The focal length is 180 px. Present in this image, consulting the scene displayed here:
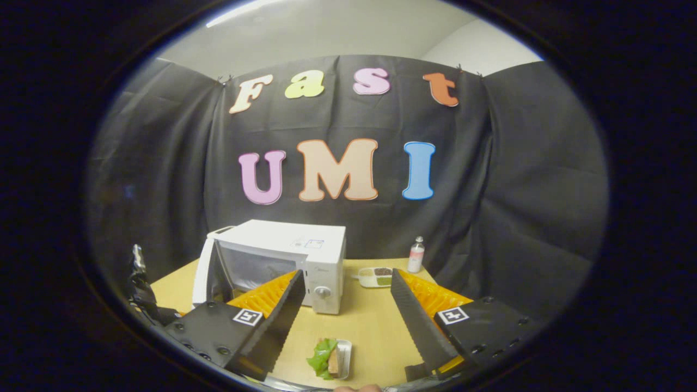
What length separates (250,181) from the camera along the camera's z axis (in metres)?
0.833

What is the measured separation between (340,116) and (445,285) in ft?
4.138

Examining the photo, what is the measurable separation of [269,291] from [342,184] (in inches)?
28.06

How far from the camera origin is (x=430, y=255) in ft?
2.806

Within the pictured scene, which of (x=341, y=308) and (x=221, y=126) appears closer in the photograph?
(x=341, y=308)

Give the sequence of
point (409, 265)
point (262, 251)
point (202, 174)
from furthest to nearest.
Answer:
point (202, 174) → point (409, 265) → point (262, 251)

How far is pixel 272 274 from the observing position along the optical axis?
55.7cm

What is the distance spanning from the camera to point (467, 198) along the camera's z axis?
778mm

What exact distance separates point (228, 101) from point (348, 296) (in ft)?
4.696

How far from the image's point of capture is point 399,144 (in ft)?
2.481

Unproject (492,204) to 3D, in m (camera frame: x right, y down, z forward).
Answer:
(0.744, 0.031, 0.681)

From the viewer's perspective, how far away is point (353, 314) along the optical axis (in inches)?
17.65

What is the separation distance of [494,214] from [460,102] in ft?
2.404

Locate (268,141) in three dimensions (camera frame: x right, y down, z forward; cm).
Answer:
(-42.6, -34.8, 79.5)

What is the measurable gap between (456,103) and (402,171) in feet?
1.936

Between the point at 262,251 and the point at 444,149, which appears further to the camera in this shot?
the point at 444,149

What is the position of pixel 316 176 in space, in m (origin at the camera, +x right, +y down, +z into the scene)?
(-0.158, -0.125, 0.794)

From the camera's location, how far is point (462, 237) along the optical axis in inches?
32.77

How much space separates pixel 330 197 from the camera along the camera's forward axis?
814 mm

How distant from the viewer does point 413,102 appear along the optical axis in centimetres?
72.1

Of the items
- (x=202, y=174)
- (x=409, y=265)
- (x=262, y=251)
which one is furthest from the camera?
(x=202, y=174)

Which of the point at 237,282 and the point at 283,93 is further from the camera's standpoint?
the point at 283,93

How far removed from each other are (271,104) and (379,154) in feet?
2.247
